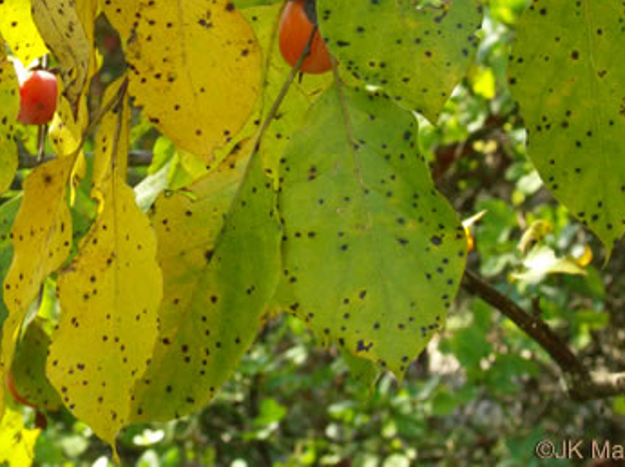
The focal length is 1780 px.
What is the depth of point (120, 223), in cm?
57.0
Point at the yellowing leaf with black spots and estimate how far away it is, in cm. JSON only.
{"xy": [366, 230], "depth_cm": 54.6}
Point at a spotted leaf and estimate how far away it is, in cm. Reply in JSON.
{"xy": [589, 98], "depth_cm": 59.2}
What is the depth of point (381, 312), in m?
0.539
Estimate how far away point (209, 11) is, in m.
0.573
